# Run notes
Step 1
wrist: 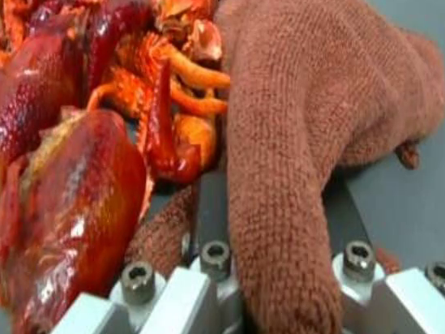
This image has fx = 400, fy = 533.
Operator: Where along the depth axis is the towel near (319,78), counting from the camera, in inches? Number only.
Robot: 4.7
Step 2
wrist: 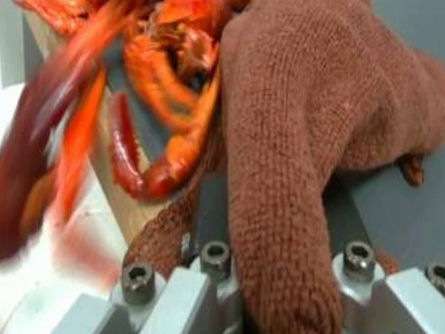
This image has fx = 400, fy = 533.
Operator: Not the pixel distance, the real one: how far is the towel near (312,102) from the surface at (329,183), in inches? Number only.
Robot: 0.7
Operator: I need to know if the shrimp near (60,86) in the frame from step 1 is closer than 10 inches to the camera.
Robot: Yes.
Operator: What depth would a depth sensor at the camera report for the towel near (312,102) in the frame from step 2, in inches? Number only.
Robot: 4.4
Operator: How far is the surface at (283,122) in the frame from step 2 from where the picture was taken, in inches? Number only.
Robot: 3.9
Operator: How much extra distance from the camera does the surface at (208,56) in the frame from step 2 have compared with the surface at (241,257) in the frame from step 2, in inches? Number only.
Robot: 2.5
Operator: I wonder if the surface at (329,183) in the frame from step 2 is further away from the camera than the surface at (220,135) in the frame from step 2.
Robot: No.
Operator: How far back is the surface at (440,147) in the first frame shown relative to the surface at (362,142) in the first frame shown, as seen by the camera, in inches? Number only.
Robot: 2.0
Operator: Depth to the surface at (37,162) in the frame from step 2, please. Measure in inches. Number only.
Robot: 5.1
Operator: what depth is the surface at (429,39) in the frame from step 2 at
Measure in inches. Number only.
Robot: 10.9
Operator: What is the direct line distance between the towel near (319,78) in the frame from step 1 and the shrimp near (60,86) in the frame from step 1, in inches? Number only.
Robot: 3.3
